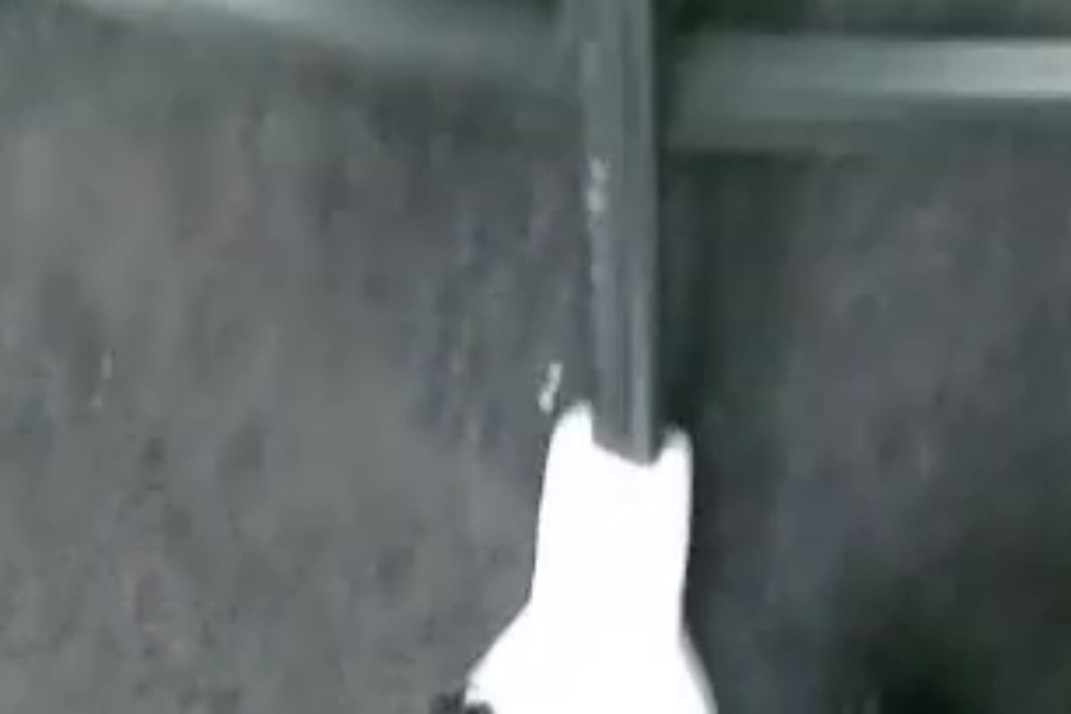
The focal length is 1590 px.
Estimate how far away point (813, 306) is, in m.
0.099
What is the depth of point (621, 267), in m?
0.097
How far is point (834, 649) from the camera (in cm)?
11.8
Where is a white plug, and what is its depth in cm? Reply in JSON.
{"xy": [617, 621], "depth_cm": 11.3}
